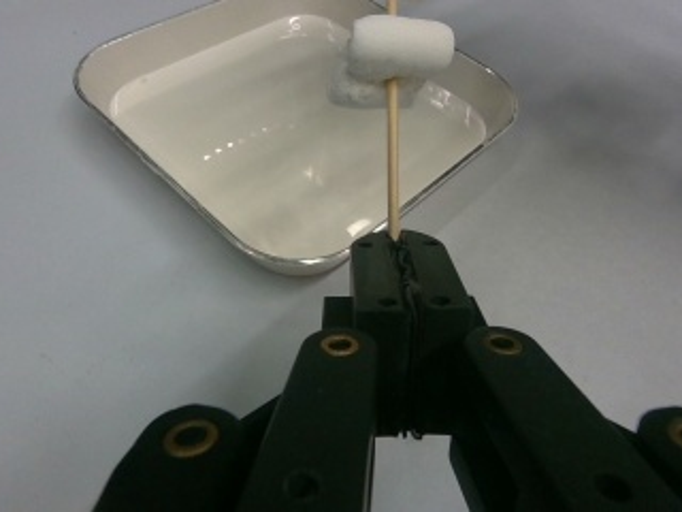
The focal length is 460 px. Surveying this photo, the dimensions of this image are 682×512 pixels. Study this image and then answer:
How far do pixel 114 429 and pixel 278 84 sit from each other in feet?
0.538

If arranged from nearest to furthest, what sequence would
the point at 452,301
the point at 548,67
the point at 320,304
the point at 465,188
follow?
the point at 452,301
the point at 320,304
the point at 465,188
the point at 548,67

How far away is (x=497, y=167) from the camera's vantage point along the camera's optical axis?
0.206m

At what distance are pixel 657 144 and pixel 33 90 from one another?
0.980 ft

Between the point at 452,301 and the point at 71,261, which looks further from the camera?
the point at 71,261

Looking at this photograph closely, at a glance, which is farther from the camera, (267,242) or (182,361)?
(267,242)

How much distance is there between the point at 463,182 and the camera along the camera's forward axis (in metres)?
0.199

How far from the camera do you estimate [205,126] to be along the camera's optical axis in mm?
201

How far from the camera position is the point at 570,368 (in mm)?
154

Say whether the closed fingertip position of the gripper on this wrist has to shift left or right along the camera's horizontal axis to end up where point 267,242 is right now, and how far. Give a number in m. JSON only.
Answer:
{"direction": "left", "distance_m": 0.039}

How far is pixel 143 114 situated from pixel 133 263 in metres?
0.077

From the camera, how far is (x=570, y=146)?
0.220 m

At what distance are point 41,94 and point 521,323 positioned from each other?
22.4cm

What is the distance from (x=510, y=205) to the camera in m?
0.194

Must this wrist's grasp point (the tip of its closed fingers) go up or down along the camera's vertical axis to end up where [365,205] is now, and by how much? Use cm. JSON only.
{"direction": "up", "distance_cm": 2.6}

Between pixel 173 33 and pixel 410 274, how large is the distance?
0.189 m

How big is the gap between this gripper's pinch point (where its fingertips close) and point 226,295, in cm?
6.9

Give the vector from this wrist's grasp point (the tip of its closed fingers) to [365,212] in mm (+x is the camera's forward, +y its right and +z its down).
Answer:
(70, -2, -24)

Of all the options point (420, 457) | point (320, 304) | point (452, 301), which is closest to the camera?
point (452, 301)

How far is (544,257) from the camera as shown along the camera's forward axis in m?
0.180

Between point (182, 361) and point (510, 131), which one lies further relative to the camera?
point (510, 131)

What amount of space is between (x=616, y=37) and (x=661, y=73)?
0.039 meters

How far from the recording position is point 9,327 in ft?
0.477

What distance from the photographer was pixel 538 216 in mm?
192

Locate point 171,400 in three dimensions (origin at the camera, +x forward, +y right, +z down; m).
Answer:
(0.137, -0.050, 0.043)

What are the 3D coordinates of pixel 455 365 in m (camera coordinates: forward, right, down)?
(0.076, 0.019, 0.018)

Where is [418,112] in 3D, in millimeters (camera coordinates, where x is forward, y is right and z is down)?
(220, 37, -69)
